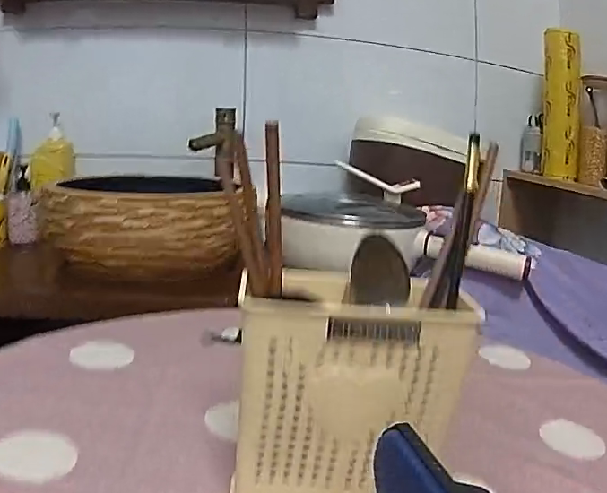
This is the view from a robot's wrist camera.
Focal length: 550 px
what's the real distance the cream utensil caddy at column 350, row 399 to pixel column 234, row 83
In cm, please. Reply in plain English.
Just about 101.3 cm.
Is the camera closer to pixel column 13, row 63 than to the cream utensil caddy at column 350, row 399?
no
So which is further, pixel column 180, row 151 or the metal spoon at column 378, row 272? Reply in plain English.
Pixel column 180, row 151 is further.
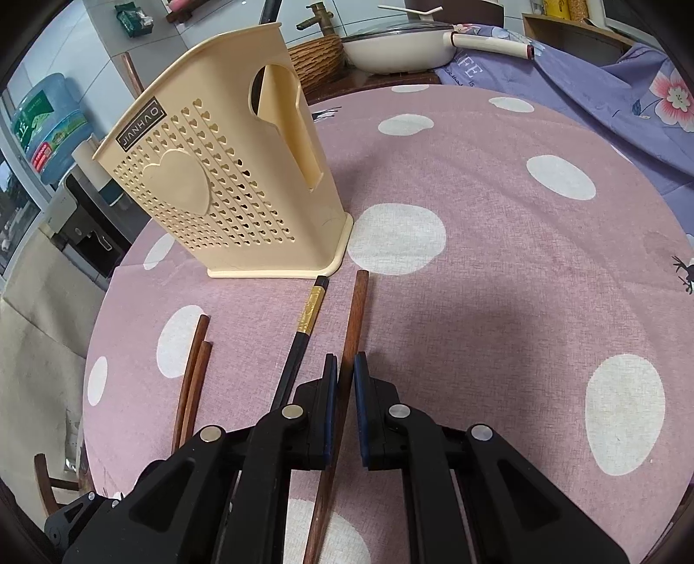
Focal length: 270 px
what's the real distance pixel column 253, row 347 to pixel column 459, row 287
In cm, please. Reply in plain English.
Just about 13.3 cm.
Is the camera closer to pixel column 371, row 232 than to pixel column 378, row 415?
no
So which is further, pixel column 571, row 352 or pixel column 253, row 347? Reply in plain English.
Pixel column 253, row 347 is further.
